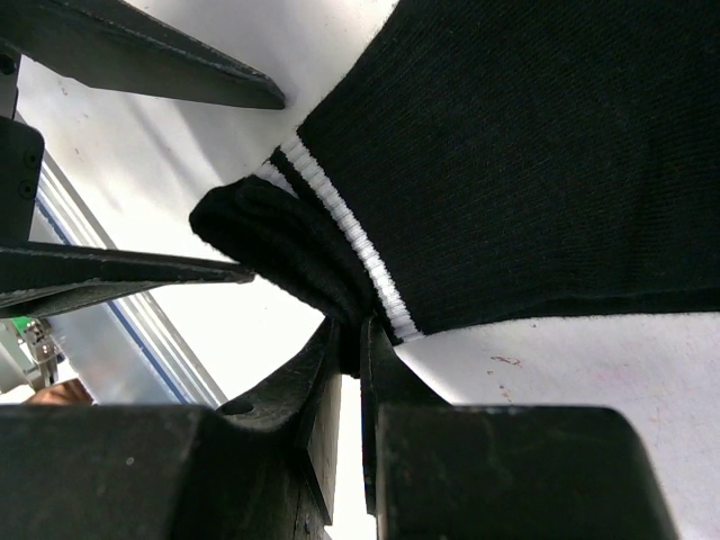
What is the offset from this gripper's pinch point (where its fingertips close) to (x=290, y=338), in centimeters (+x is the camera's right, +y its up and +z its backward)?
(-3.0, -1.3, -5.1)

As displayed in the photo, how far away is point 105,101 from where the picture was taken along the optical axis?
0.677 feet

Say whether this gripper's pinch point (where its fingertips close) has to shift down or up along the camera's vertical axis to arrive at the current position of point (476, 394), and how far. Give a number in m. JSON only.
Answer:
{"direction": "down", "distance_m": 0.022}

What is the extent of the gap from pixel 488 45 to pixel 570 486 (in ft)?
0.263

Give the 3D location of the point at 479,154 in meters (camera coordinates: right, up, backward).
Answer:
(0.024, 0.025, -0.096)

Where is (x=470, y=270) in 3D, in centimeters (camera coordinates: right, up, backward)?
(2.5, -0.1, -11.0)

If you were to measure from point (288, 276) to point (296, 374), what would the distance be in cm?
5.0

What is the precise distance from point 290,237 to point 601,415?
4.35 inches

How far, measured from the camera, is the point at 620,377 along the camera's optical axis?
105mm

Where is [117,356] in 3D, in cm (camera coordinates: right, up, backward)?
(-24.5, -8.6, -42.7)

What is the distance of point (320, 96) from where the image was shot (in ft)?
0.404

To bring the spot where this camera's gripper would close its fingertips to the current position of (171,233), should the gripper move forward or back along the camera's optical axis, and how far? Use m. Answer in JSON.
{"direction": "forward", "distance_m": 0.078}

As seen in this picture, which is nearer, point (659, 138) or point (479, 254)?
point (659, 138)

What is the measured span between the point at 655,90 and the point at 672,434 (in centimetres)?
8.0

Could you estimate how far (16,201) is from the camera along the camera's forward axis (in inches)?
5.47

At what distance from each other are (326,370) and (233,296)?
13.3 centimetres

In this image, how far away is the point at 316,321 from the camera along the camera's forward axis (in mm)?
180

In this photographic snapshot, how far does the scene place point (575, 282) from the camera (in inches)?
3.78

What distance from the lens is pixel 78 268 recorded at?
101 millimetres

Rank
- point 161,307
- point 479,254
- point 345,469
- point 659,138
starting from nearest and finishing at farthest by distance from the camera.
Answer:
point 345,469 < point 659,138 < point 479,254 < point 161,307

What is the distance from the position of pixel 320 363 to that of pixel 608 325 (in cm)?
6.6

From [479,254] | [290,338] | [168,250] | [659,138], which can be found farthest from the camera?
[168,250]

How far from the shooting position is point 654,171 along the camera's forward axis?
77mm

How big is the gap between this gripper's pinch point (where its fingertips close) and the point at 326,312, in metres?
0.014

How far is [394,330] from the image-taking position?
0.137 metres

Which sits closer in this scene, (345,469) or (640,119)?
(345,469)

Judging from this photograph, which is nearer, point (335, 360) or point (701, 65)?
point (701, 65)
